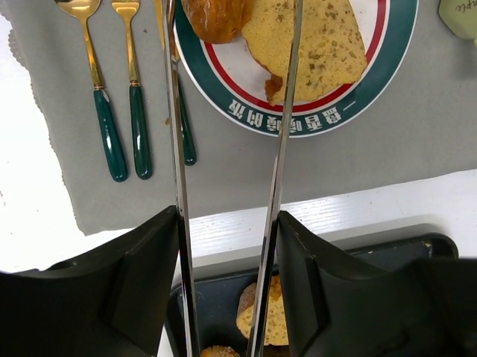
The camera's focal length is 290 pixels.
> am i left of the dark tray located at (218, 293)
no
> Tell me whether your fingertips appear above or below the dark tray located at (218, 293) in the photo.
The fingertips appear above the dark tray located at (218, 293) in the photo.
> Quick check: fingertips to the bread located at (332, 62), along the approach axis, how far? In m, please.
The bread located at (332, 62) is 0.142 m ahead.
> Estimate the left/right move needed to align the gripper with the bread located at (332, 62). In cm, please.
Roughly 8.0 cm right.
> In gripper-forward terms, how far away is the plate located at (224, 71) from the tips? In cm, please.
Around 14.7 cm to go.
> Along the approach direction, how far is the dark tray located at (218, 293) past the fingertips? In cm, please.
That'd be 3.2 cm.
